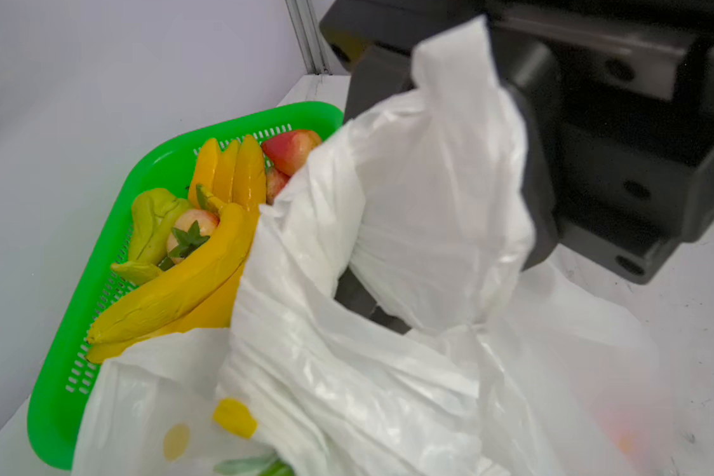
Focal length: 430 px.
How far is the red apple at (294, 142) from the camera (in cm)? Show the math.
True size ≈ 5.2 cm
Opposite edges: (273, 164), (307, 130)
Size in the image = sqrt((307 - 273)^2 + (164 - 130)^2) = 48 px
Depth = focal length * true size / size in the image = 430 * 5.2 / 48 = 46.6 cm
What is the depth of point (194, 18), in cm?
58.5
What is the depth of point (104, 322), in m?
0.337
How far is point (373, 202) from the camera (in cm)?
10.1
